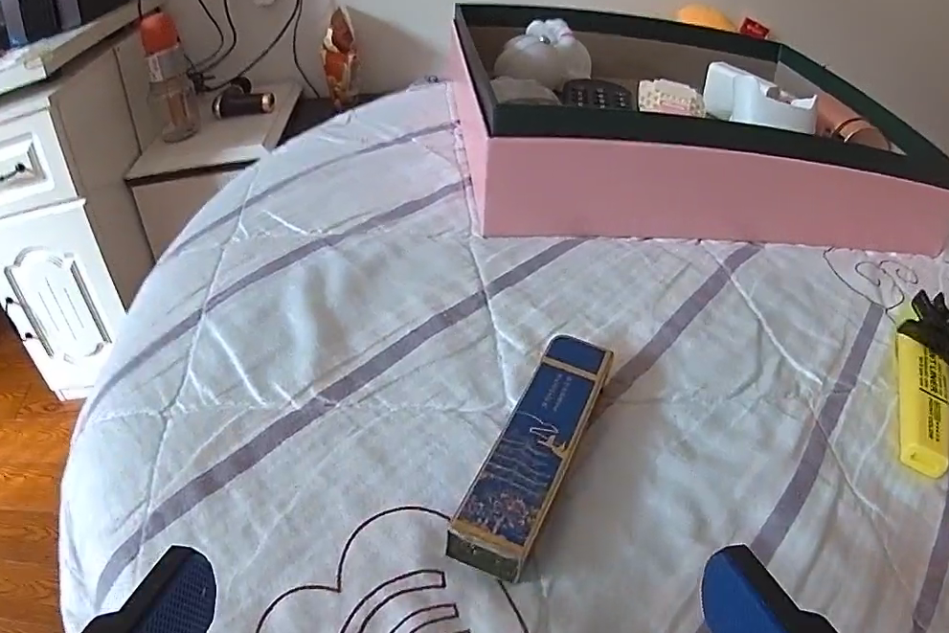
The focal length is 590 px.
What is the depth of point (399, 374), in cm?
18.8
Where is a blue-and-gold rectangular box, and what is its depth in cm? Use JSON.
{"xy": [496, 526], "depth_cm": 13.7}
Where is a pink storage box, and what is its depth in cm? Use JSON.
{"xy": [550, 167], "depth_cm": 22.7}
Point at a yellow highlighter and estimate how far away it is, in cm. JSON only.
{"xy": [927, 404], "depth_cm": 16.7}
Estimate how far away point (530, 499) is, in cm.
14.2
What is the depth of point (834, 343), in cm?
20.5
